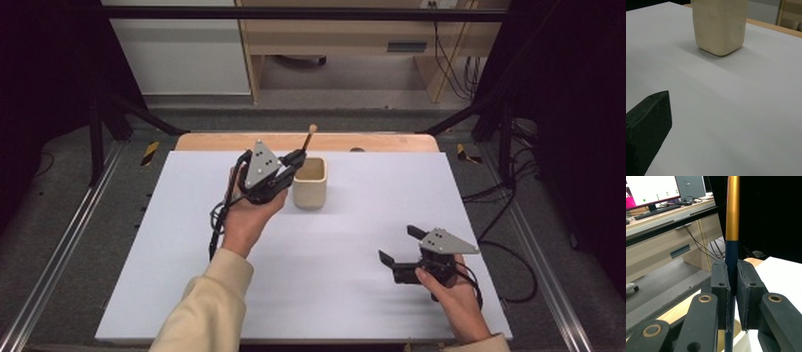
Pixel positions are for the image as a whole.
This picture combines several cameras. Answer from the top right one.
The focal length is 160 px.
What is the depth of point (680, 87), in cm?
23.9
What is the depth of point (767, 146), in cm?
16.7
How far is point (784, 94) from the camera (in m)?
0.228
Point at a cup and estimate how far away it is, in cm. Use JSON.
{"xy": [719, 25], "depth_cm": 25.8}
